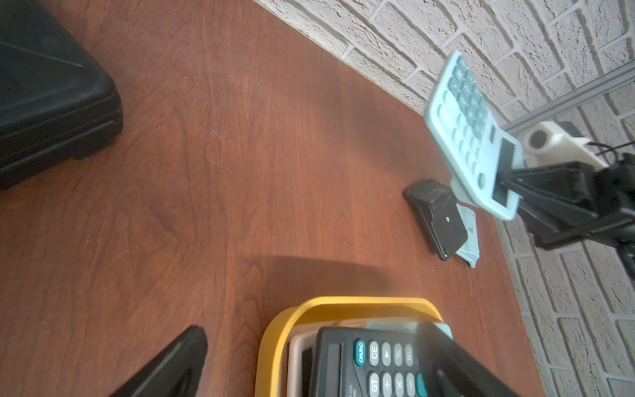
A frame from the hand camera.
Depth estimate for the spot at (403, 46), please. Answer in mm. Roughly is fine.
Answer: Around 485 mm.
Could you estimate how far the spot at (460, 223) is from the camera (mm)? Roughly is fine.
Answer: Around 469 mm.
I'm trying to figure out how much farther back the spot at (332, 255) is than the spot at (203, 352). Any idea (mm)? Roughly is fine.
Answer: Around 211 mm.
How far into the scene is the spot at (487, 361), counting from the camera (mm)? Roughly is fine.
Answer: Around 444 mm.
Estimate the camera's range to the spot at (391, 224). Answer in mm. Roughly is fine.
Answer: Around 398 mm.
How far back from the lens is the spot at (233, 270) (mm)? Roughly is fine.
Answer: Around 230 mm.
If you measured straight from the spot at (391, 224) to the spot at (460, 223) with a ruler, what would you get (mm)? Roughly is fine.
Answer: Around 184 mm.
